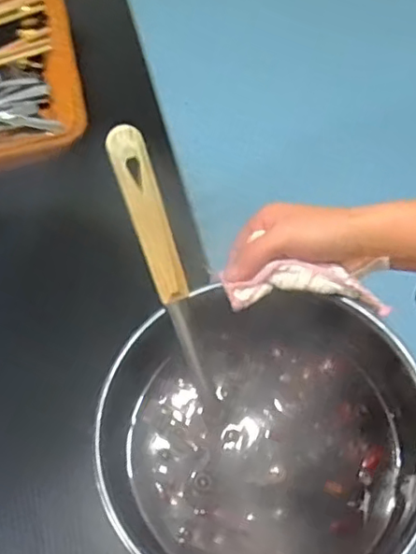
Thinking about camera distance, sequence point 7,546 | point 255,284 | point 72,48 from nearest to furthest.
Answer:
point 255,284
point 7,546
point 72,48

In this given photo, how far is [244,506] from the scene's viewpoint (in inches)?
17.34

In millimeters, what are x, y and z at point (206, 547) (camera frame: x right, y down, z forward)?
(-2, 197, 421)

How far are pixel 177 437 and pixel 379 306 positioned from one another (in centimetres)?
18.6

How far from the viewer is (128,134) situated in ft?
1.334

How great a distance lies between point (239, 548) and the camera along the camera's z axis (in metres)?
0.421

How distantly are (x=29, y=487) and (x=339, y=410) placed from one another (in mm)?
333

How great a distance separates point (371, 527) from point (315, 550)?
0.046 m

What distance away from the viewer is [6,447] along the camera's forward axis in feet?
2.010

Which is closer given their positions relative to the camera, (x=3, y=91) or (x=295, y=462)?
(x=295, y=462)

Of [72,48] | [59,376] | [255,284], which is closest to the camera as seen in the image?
[255,284]

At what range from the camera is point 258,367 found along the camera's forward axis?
0.491 m

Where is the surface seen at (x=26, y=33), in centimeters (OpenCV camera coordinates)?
(-26.8, -35.6, 88.3)

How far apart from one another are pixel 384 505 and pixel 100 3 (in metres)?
0.810

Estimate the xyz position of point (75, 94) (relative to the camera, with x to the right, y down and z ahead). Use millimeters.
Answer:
(-170, -229, 761)

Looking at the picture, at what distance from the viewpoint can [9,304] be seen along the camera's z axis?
691mm

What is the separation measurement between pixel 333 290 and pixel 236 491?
16.9 centimetres

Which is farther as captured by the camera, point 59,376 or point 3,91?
point 3,91

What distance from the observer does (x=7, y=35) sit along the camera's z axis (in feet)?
3.022

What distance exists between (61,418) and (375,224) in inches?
15.21

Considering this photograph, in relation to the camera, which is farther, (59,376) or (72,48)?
(72,48)

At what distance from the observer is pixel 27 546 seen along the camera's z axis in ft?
1.862

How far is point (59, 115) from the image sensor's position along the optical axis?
31.31 inches
